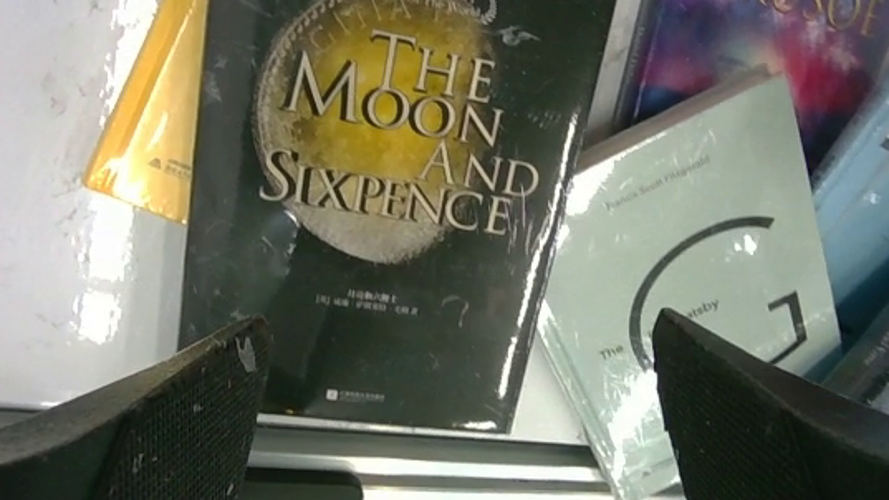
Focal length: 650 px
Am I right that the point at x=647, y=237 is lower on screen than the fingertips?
no

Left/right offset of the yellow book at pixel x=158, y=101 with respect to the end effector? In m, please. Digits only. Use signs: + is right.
-0.118

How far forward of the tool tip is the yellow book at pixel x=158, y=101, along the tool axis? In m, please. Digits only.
0.121

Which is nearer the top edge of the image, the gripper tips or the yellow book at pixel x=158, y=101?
the yellow book at pixel x=158, y=101

